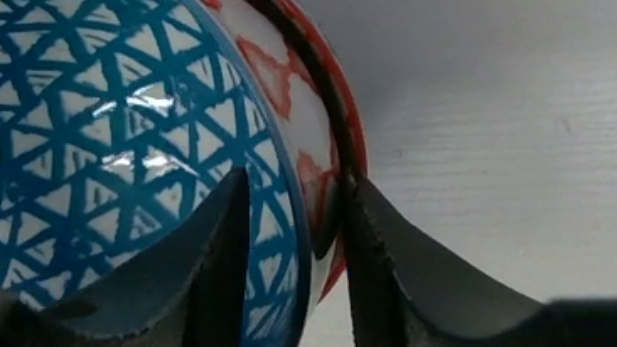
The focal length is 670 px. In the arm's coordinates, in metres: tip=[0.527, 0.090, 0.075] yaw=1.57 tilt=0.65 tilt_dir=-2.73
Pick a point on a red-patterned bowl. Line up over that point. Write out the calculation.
Red-patterned bowl: at (290, 53)
Where the gripper would land: (358, 90)
Offset right in the image ≈ -0.002 m
Offset up in the image ≈ 0.026 m
Image right, in the arm's axes = (cos(yaw), sin(yaw)) = (cos(1.57), sin(1.57)) = (0.001, 1.000)
Image up, in the arm's axes = (-sin(yaw), cos(yaw)) = (-1.000, 0.001)
Move = offset right · image right + offset up · image up = -0.002 · (0.001, 1.000) + 0.026 · (-1.000, 0.001) = (-0.026, -0.002) m
Target = tip + move = (0.527, 0.090) + (-0.026, -0.002) = (0.501, 0.088) m
Length of the move = √((-0.026)² + (-0.002)²) = 0.026 m
Lined up before moving (within 0.02 m)? 0.026 ≥ 0.02, so no
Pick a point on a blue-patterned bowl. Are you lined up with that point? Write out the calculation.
Blue-patterned bowl: at (105, 128)
Where the gripper would land: (358, 90)
Offset right in the image ≈ -0.068 m
Offset up in the image ≈ -0.008 m
Image right, in the arm's axes = (cos(yaw), sin(yaw)) = (cos(1.57), sin(1.57)) = (0.001, 1.000)
Image up, in the arm's axes = (-sin(yaw), cos(yaw)) = (-1.000, 0.001)
Move = offset right · image right + offset up · image up = -0.068 · (0.001, 1.000) + (-0.008) · (-1.000, 0.001) = (0.008, -0.068) m
Target = tip + move = (0.527, 0.090) + (0.008, -0.068) = (0.535, 0.022) m
Length of the move = √(0.008² + (-0.068)²) = 0.068 m
Lined up (within 0.02 m)? 0.068 ≥ 0.02, so no
